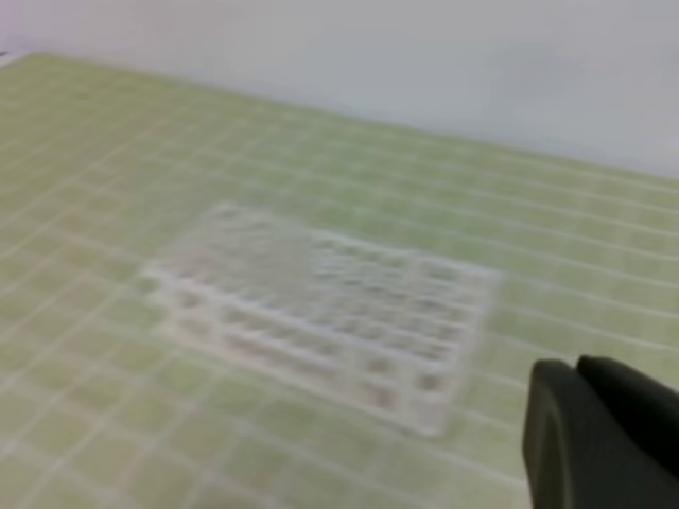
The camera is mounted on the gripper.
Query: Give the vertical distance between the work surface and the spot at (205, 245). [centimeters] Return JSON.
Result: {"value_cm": 6}
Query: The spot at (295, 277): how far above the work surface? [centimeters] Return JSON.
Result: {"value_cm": 6}
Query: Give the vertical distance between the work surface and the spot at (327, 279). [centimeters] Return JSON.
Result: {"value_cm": 6}
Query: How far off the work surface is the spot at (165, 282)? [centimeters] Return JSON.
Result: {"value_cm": 5}
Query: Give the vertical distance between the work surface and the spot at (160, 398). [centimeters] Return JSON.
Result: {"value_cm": 0}
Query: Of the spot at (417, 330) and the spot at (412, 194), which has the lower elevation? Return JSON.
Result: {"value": "spot at (412, 194)"}
